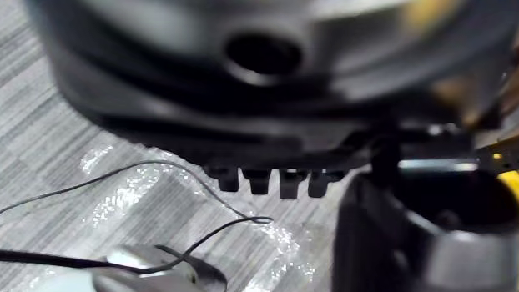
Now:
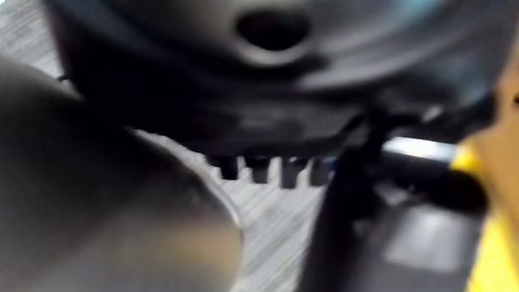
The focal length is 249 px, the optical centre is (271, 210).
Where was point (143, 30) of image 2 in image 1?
on the gripper
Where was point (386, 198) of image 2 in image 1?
moved
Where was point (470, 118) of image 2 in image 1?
on the gripper
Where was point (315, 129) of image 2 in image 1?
on the gripper
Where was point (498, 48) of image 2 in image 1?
on the gripper
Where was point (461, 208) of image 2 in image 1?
on the gripper
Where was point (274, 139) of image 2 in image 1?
on the gripper
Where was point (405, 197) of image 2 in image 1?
moved
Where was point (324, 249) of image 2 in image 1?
on the gripper
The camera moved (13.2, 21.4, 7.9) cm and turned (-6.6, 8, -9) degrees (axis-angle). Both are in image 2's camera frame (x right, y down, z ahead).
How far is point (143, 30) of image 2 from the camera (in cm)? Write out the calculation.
In image 1: it moves with the camera, so can't triangulate
Depth by eye ≈ 3.6 cm
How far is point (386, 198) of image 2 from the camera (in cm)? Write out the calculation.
In image 1: it moved, so can't triangulate
Depth by eye ≈ 3.8 cm
